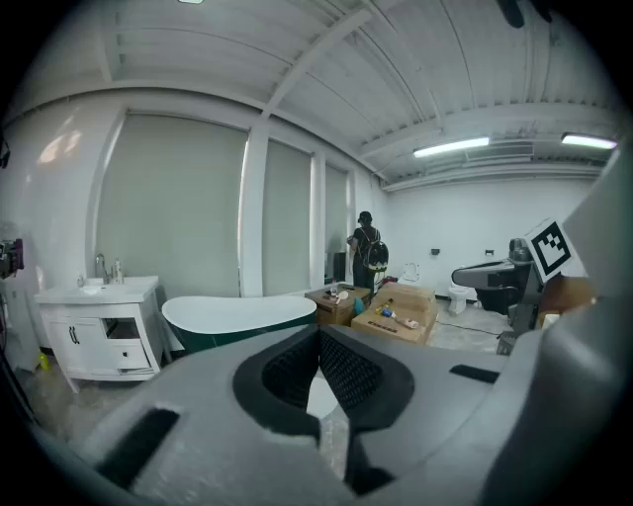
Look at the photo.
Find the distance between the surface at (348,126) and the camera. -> 1.83 m
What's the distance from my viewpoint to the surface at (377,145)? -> 2.10 m
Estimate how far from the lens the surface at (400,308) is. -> 1.31 m
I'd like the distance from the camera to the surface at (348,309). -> 1.43 m
